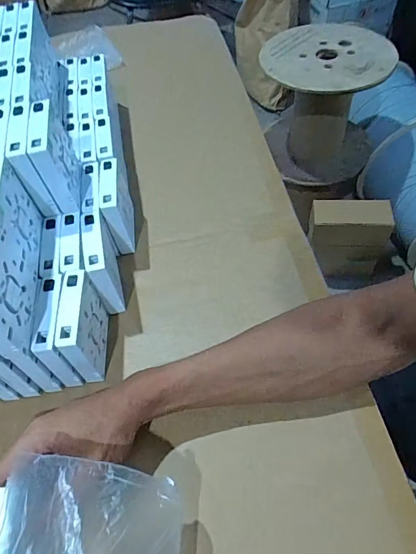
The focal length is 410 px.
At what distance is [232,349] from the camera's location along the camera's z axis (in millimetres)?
370

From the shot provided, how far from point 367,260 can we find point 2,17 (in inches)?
43.19

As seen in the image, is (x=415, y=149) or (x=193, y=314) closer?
(x=193, y=314)

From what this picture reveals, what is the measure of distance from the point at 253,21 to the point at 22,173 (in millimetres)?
1806

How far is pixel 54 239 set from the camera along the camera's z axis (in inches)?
17.35

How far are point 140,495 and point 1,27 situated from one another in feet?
1.942

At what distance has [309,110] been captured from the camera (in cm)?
120.9

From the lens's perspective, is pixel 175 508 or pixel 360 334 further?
pixel 360 334

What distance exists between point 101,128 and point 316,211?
28.11 inches

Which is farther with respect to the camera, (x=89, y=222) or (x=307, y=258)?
(x=307, y=258)

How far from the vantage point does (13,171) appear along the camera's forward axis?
0.399 meters

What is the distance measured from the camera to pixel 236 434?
0.385 m

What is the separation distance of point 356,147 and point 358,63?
284mm

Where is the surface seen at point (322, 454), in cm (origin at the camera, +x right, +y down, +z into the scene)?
(10.5, 16.3, 36.8)

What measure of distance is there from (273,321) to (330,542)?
187mm

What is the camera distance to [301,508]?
1.126 ft

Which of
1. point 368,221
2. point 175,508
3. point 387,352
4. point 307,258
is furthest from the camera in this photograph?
point 368,221

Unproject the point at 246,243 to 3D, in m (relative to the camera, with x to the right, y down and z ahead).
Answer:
(0.049, -0.043, 0.519)

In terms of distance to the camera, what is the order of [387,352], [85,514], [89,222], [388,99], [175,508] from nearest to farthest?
[85,514] < [175,508] < [387,352] < [89,222] < [388,99]

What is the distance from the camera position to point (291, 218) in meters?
0.541

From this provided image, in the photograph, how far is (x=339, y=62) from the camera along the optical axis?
1.042m

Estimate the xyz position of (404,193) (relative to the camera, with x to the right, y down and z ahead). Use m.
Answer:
(0.563, -0.240, 1.174)

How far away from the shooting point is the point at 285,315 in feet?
1.260
